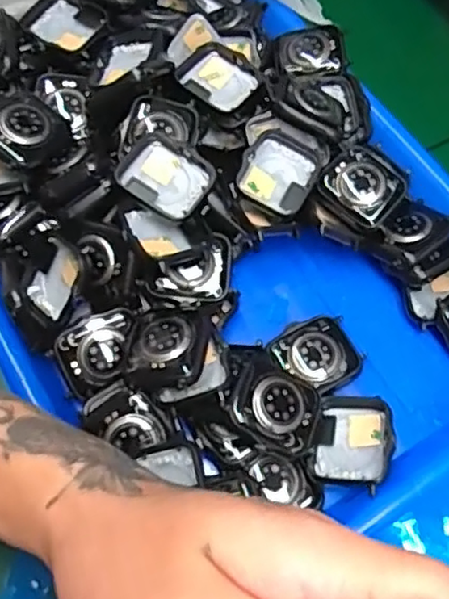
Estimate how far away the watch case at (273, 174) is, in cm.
34.0
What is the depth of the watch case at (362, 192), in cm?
34.3
